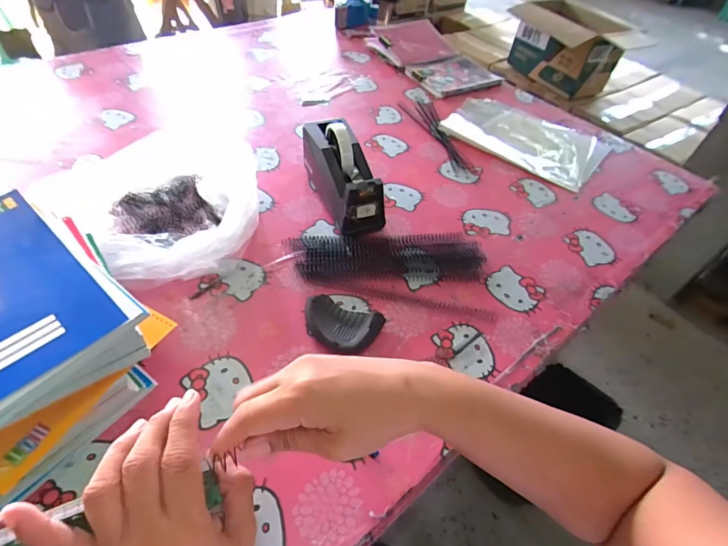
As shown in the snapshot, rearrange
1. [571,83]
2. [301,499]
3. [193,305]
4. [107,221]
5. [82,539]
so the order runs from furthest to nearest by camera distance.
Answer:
[571,83] > [107,221] > [193,305] > [301,499] > [82,539]

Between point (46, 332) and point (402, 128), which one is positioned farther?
point (402, 128)

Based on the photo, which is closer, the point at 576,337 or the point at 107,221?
the point at 107,221

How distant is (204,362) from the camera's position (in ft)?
1.597

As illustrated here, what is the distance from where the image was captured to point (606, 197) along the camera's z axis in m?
0.747

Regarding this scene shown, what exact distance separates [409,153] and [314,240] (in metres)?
0.313

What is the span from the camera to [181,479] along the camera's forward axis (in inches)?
8.43

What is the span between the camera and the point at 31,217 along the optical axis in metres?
0.445

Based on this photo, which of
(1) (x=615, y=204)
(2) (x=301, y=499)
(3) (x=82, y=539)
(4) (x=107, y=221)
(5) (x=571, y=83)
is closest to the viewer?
(3) (x=82, y=539)

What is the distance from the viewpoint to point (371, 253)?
616 mm

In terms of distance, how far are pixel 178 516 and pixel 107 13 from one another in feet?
6.033

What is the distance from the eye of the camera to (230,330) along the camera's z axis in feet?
1.696

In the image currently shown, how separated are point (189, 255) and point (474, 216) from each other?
1.513 ft

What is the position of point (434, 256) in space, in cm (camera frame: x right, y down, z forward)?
(10.9, -2.5, 61.9)

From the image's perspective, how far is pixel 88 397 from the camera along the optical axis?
391 millimetres

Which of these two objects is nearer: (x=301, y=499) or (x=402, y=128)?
(x=301, y=499)

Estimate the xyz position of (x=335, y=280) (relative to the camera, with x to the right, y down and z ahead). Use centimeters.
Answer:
(-4.2, 1.1, 58.2)

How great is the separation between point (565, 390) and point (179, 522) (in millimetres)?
1129

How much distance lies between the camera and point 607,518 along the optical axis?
10.87 inches

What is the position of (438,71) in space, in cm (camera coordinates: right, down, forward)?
(19.4, -52.6, 104.8)

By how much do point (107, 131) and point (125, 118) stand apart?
5.0 centimetres

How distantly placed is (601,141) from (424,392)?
89.8cm

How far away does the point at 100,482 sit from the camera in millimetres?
206
